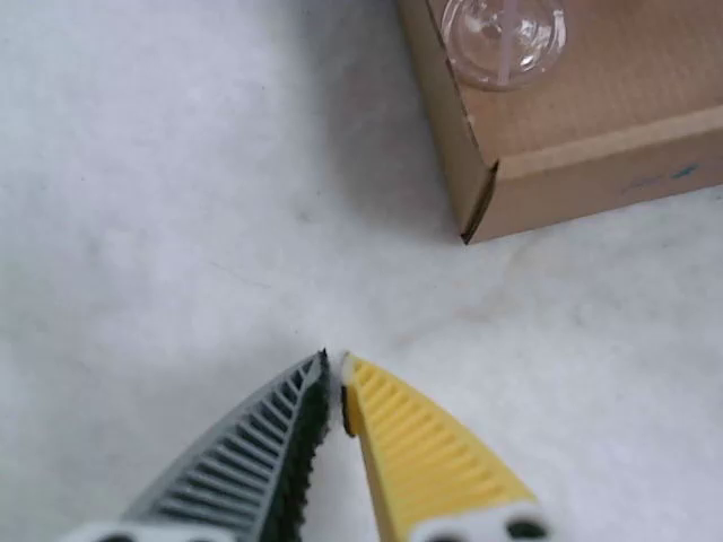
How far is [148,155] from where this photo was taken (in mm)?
178

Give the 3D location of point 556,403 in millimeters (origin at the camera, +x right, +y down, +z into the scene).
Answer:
(57, 39, 151)

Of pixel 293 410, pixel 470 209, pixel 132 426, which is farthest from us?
pixel 132 426

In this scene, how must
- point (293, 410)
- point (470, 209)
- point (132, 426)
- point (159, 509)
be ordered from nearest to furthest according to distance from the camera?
point (159, 509) → point (293, 410) → point (470, 209) → point (132, 426)

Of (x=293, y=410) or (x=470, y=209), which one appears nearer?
(x=293, y=410)

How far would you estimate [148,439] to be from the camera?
0.518 feet

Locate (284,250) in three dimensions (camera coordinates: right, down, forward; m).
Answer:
(-0.026, -0.007, 0.168)

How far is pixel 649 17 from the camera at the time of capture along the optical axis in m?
0.176

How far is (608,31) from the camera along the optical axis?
6.93 inches

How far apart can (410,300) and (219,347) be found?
0.063 meters

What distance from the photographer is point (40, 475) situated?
0.158 metres

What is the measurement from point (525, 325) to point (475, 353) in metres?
0.018

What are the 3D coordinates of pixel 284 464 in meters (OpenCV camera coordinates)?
(-0.014, 0.036, 0.094)

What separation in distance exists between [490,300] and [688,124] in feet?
0.235

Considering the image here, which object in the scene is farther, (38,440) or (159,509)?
(38,440)

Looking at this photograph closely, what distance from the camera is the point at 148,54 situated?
7.33 inches

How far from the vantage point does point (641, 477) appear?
0.477 feet

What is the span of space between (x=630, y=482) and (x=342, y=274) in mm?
103

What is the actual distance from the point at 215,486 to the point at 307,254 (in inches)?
3.55

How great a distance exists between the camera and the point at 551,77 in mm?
173

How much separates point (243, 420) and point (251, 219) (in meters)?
0.083

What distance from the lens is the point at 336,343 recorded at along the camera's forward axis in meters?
0.160
